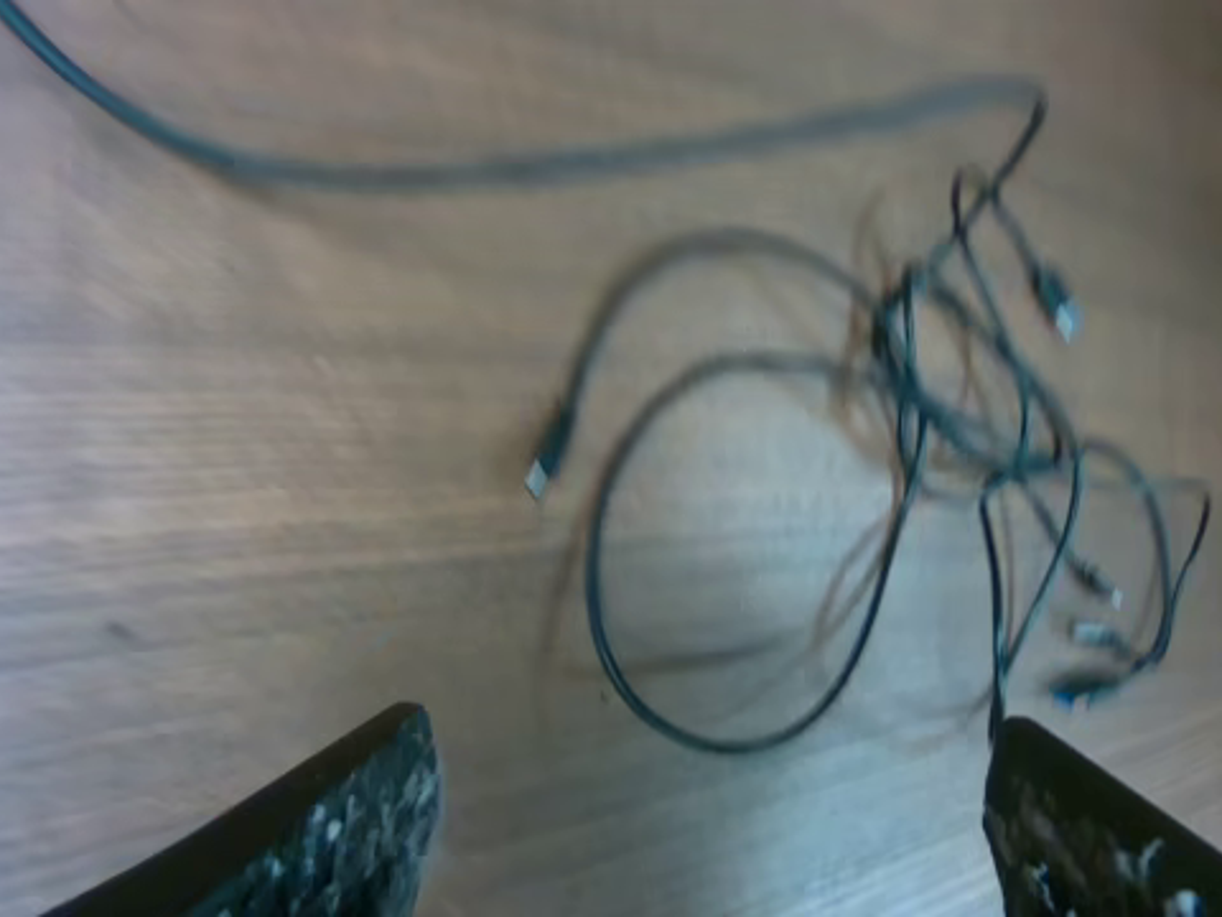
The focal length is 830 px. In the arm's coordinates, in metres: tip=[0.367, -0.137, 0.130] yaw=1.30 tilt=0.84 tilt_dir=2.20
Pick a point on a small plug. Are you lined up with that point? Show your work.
Small plug: at (1055, 296)
Spot straight below the gripper: (405, 663)
Offset right in the picture ≈ 0.290 m
Offset up in the picture ≈ 0.163 m
Picture right, in the arm's axes = (cos(yaw), sin(yaw)) = (cos(1.30), sin(1.30)) = (0.267, 0.964)
Picture up, in the arm's axes = (-sin(yaw), cos(yaw)) = (-0.964, 0.267)
Move = offset right × picture right + offset up × picture up = 0.290 × (0.267, 0.964) + 0.163 × (-0.964, 0.267) = (-0.080, 0.323) m
New position = tip + move = (0.367, -0.137) + (-0.080, 0.323) = (0.287, 0.186) m
Length of the move = √((-0.080)² + 0.323²) = 0.333 m
Lined up (within 0.02 m)? 0.333 ≥ 0.02, so no
